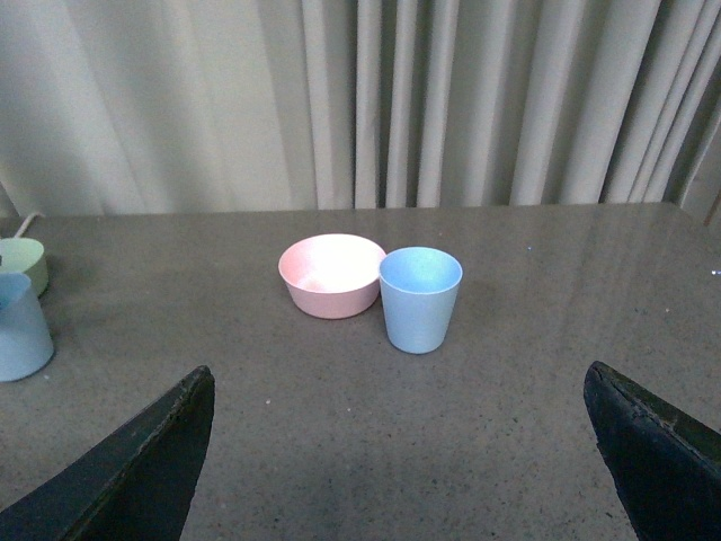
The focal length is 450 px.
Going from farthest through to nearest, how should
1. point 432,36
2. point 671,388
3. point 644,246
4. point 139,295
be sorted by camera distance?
point 644,246 > point 432,36 > point 139,295 > point 671,388

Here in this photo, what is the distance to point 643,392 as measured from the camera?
3.40 inches

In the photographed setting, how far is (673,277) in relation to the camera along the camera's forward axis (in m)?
0.543

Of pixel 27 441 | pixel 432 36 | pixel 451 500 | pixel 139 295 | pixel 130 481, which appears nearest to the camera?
pixel 130 481

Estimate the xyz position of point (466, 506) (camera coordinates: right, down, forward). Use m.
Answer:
(0.074, 0.160, 0.310)

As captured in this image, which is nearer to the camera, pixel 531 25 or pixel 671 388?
pixel 671 388

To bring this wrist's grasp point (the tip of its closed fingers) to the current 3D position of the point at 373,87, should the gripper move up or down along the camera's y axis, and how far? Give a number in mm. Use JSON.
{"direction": "up", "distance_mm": 275}

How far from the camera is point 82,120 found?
2.093 feet

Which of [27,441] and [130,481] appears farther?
[27,441]

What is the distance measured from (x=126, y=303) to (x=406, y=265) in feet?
1.072

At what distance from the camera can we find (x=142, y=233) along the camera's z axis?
66.4 cm

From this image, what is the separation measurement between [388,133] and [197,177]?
0.307 metres

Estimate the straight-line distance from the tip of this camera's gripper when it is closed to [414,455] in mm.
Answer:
272

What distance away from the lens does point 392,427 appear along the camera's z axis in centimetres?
36.5

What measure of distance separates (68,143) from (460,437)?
0.688 m

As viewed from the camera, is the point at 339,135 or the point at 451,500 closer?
the point at 451,500

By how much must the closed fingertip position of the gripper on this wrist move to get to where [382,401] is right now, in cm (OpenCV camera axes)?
(1.1, 8.7, 28.8)

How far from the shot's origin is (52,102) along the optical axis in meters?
0.630

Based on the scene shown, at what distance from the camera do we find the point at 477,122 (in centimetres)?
65.3

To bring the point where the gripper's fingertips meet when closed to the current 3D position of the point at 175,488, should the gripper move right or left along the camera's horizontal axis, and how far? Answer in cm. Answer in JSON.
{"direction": "left", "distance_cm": 4.2}

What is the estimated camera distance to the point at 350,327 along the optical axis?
47.4 cm

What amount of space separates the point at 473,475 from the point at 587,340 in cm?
20.6

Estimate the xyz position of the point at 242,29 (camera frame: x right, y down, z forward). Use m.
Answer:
(-0.151, -0.315, 0.569)

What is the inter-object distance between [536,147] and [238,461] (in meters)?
0.585

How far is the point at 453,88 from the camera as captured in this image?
0.620 m

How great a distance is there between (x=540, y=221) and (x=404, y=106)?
0.871 feet

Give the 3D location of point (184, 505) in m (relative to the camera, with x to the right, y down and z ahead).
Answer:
(-0.034, 0.044, 0.085)
